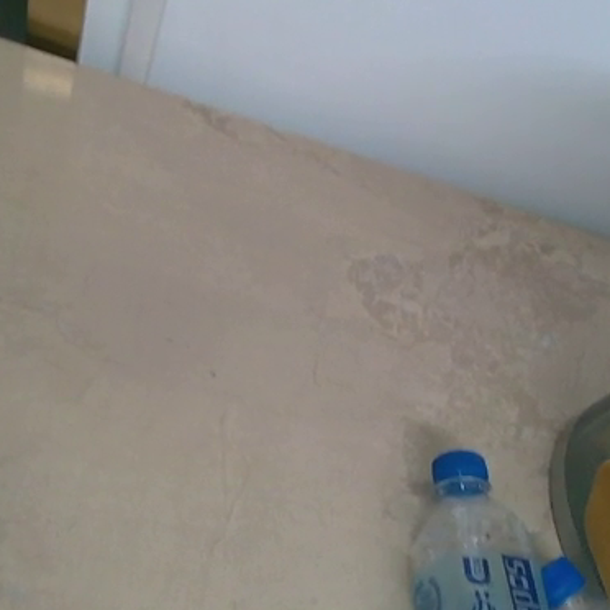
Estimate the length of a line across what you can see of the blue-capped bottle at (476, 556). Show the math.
Actual size ≈ 6.5 cm
Opposite edges: (412, 560), (535, 553)
Size in pixels = √((535 - 412)² + (560 - 553)²) = 123 px
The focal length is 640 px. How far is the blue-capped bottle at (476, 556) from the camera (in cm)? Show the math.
Distance from the camera = focal length · actual size / size in pixels = 640 · 6.5 / 123 = 33.8 cm
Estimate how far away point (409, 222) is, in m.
0.558
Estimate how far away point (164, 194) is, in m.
0.482
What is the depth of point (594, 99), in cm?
55.2
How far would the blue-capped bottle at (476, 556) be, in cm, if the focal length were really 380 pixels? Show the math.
Distance from the camera = focal length · actual size / size in pixels = 380 · 6.5 / 123 = 20.1 cm
